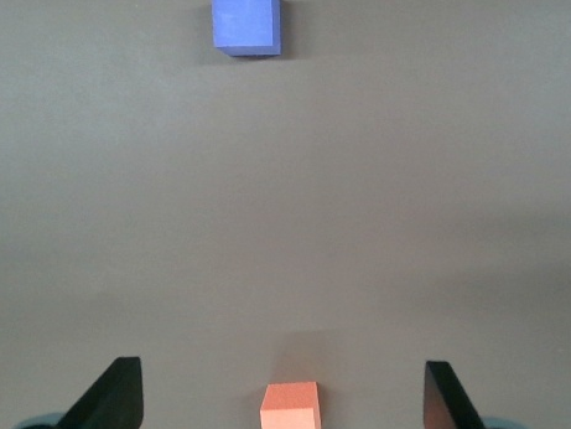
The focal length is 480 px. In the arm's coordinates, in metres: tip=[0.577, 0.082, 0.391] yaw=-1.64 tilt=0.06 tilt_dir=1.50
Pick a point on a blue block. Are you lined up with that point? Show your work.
Blue block: pixel (245, 10)
Where the gripper would land: (325, 208)
Offset right in the picture ≈ -0.072 m
Offset up in the picture ≈ 0.204 m
Picture right, in the arm's axes = (cos(yaw), sin(yaw)) = (cos(-1.64), sin(-1.64)) = (-0.069, -0.998)
Picture up, in the arm's axes = (-sin(yaw), cos(yaw)) = (0.998, -0.069)
Move = offset right × picture right + offset up × picture up = -0.072 × (-0.069, -0.998) + 0.204 × (0.998, -0.069) = (0.209, 0.058) m
Target = tip + move = (0.577, 0.082) + (0.209, 0.058) = (0.786, 0.140) m
Distance to move = √(0.209² + 0.058²) = 0.217 m
Lined up (within 0.02 m)? 0.217 ≥ 0.02, so no
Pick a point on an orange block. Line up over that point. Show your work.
Orange block: pixel (289, 409)
Where the gripper would land: (325, 208)
Offset right in the picture ≈ -0.041 m
Offset up in the picture ≈ -0.218 m
Picture right, in the arm's axes = (cos(yaw), sin(yaw)) = (cos(-1.64), sin(-1.64)) = (-0.069, -0.998)
Picture up, in the arm's axes = (-sin(yaw), cos(yaw)) = (0.998, -0.069)
Move = offset right × picture right + offset up × picture up = -0.041 × (-0.069, -0.998) + (-0.218) × (0.998, -0.069) = (-0.215, 0.056) m
Target = tip + move = (0.577, 0.082) + (-0.215, 0.056) = (0.362, 0.138) m
Distance to move = √((-0.215)² + 0.056²) = 0.222 m
Lined up before the move (within 0.02 m)? 0.222 ≥ 0.02, so no
